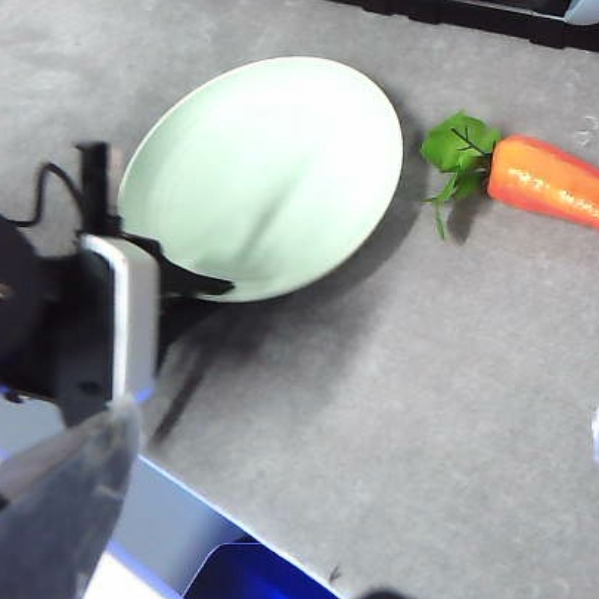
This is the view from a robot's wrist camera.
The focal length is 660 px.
**left or right for the carrot**
right

**left or right for the green plate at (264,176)**
left

**If we only count the gripper's forward direction, how far is the green plate from the fingertips, in cm? Digits only.**
34.9

**how far do the fingers have to go forward to get to the carrot
[cm] Digits only.**
25.6

